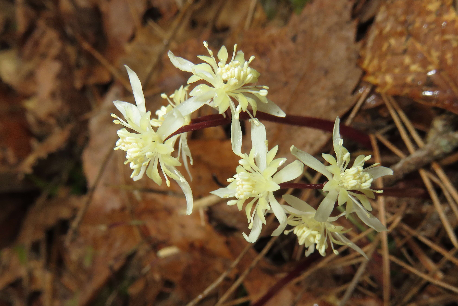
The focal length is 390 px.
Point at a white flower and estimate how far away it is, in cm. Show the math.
Pixel: (149, 143)
Edges: (126, 66), (187, 213)
Size in pixels = √((187 - 126)² + (213 - 66)²) = 159 px
Real size ≈ 1.4 cm
Depth = focal length × real size / size in pixels = 390 × 1.4 / 159 = 3.4 cm
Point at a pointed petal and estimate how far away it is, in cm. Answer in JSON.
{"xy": [259, 143], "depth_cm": 3.3}
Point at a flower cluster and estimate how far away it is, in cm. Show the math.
Pixel: (253, 164)
Edges: (129, 78), (385, 229)
Size in pixels = √((385 - 129)² + (229 - 78)²) = 297 px
Real size ≈ 2.5 cm
Depth = focal length × real size / size in pixels = 390 × 2.5 / 297 = 3.3 cm
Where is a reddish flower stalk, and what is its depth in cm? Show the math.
Pixel: (271, 117)
Edges: (170, 135), (368, 137)
Size in pixels = √((368 - 170)² + (137 - 135)²) = 198 px
Real size ≈ 2.0 cm
Depth = focal length × real size / size in pixels = 390 × 2.0 / 198 = 3.9 cm
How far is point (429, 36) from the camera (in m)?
0.042
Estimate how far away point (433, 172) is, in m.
0.045
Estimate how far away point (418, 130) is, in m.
0.046
